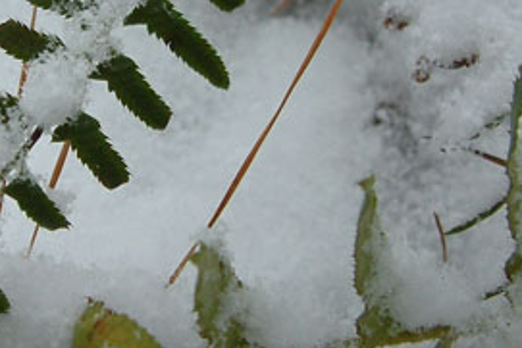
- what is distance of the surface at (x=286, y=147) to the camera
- 13.5 inches
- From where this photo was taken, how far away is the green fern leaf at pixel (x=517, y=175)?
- 10.6 inches
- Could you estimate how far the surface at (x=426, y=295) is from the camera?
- 10.9 inches
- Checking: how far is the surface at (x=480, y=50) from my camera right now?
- 12.4 inches
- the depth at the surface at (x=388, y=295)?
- 10.5 inches
